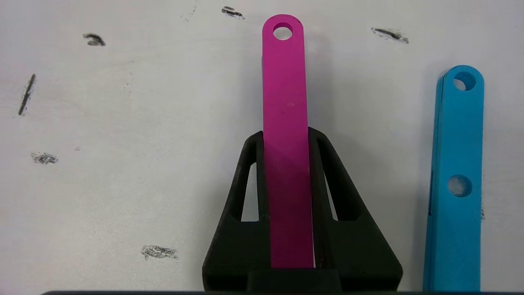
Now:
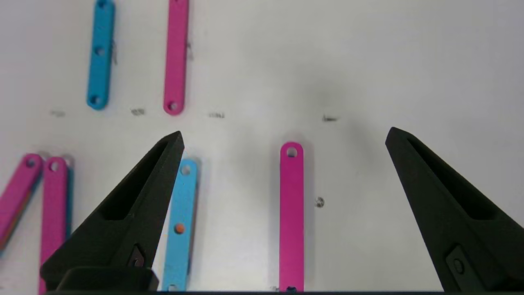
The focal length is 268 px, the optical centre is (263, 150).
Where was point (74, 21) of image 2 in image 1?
[378, 100]
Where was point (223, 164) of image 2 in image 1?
out of view
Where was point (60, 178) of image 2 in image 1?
out of view
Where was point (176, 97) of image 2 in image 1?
out of view
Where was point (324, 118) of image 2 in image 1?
out of view
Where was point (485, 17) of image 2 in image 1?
out of view
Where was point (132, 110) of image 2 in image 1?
out of view
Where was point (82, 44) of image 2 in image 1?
[398, 154]
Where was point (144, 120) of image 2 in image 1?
out of view
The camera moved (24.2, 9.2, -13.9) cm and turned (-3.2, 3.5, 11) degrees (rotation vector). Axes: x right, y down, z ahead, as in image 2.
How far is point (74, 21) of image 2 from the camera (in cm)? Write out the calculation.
In image 1: (378, 100)
Lens distortion: small
With the camera's turn undone = (378, 100) rotated by (3.2, -3.5, -11) degrees = (348, 66)
Shift in x = 348 - 74 = 274 px
Pixels from centre = 348 - 263 = 85 px
Depth = (focal length * move right - pixels from centre * move ahead) / shift = (268 * 24.2 - 85 * (-13.9)) / 274 = (6485.6 - (-1181.5)) / 274 = 7667.1 / 274 = 28.0 cm
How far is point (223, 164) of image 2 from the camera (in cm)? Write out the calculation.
In image 1: out of view, so can't triangulate
Depth ≈ 24.2 cm
